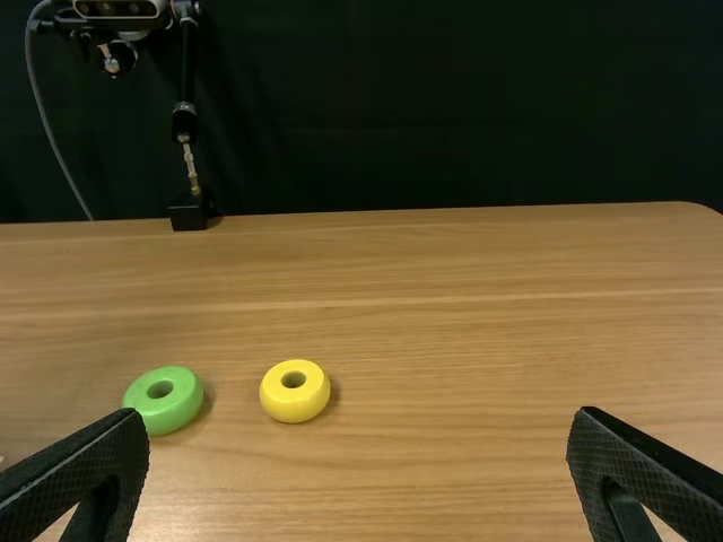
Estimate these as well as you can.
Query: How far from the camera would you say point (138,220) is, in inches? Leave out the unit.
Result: 24.6
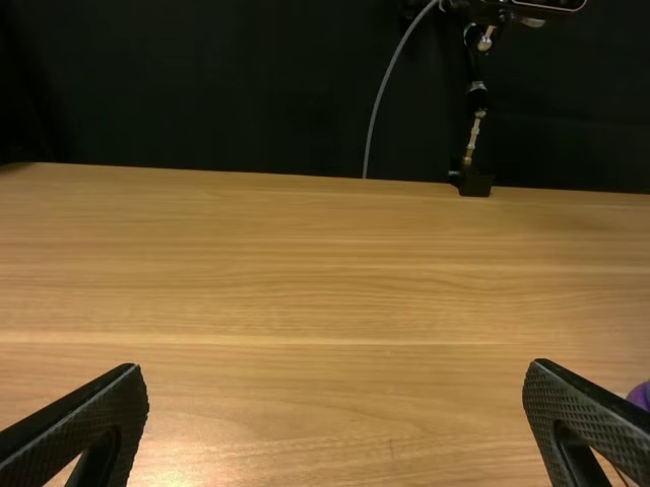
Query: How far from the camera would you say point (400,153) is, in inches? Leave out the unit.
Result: 27.2
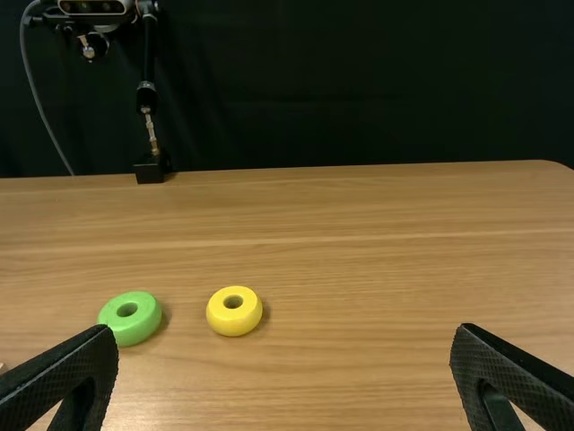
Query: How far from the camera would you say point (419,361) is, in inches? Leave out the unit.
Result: 10.7
